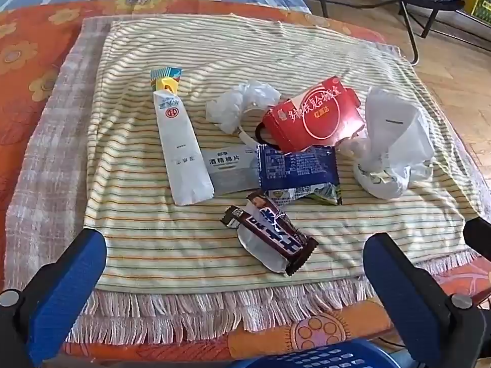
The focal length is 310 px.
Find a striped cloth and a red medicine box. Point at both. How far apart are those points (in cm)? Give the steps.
Striped cloth: pixel (161, 246), depth ~ 26.4 cm
Red medicine box: pixel (318, 117), depth ~ 35.5 cm
Offset in the image plane ~ 20.7 cm
Depth offset = 35.5 - 26.4 = 9.1 cm
Total distance = sqrt(offset in the image plane**2 + depth offset**2) = sqrt(20.7**2 + 9.1**2) = 22.6 cm
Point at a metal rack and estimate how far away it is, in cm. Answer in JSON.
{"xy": [483, 42], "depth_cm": 187.1}
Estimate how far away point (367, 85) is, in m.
0.488
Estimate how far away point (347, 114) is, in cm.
38.0
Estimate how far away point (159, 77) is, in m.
0.366
